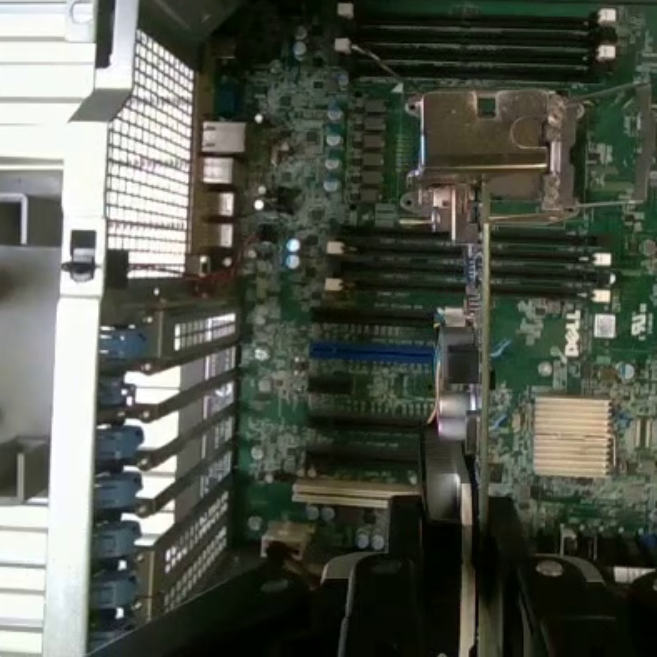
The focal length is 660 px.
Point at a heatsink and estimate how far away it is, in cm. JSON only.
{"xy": [586, 442], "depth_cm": 37.1}
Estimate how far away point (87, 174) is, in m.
0.240
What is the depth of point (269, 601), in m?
0.088
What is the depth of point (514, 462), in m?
0.379
